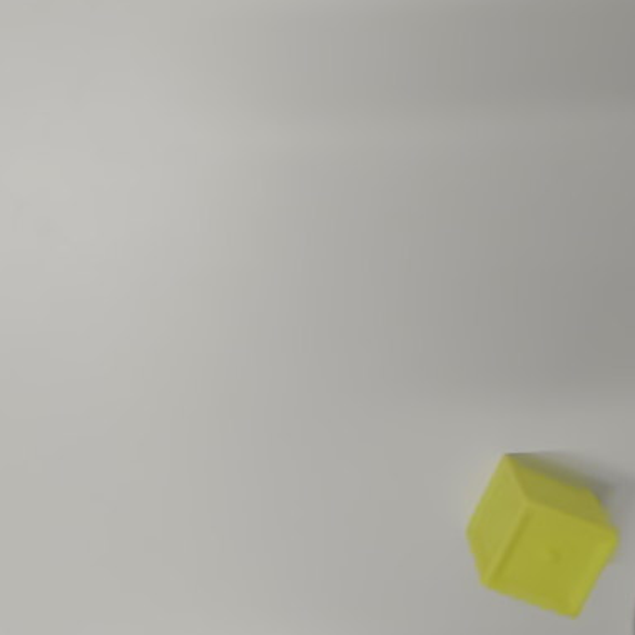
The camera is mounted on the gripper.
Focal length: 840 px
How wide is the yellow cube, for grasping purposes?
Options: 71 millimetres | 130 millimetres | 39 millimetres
71 millimetres
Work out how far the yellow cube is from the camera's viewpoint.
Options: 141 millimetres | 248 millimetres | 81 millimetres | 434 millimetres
434 millimetres
